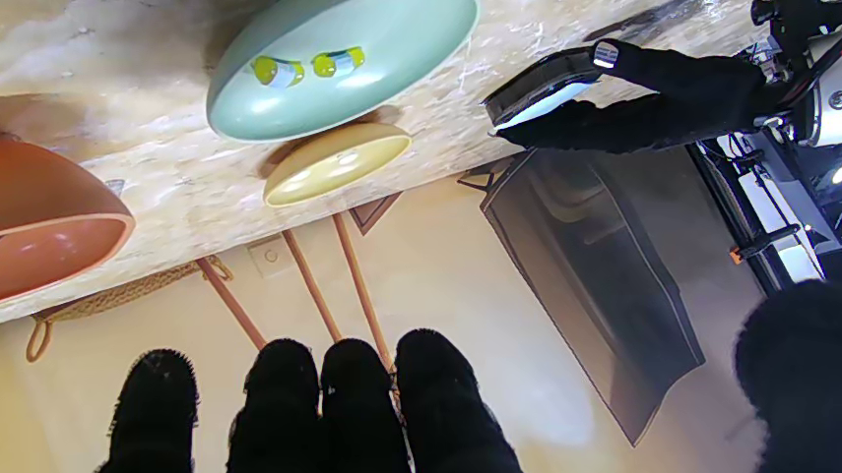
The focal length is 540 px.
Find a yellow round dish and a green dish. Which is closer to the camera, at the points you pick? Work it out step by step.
Yellow round dish: pixel (359, 147), depth ≈ 30.4 cm
Green dish: pixel (356, 36), depth ≈ 19.9 cm
Compare the depths: 19.9 < 30.4
Answer: green dish
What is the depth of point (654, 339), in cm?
87.0
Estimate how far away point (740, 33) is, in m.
0.616
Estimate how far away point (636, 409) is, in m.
0.768
